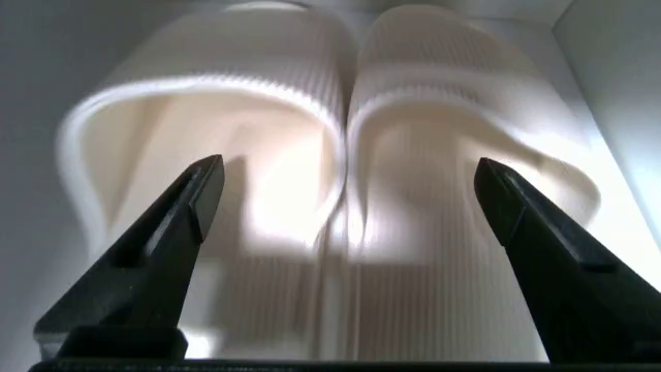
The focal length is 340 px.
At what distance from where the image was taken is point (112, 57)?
198mm

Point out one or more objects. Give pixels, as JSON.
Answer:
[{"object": "white slippers", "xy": [414, 123]}]

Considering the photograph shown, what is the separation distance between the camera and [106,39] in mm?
202

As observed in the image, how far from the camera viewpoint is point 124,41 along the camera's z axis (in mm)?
204

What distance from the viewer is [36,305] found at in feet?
0.48
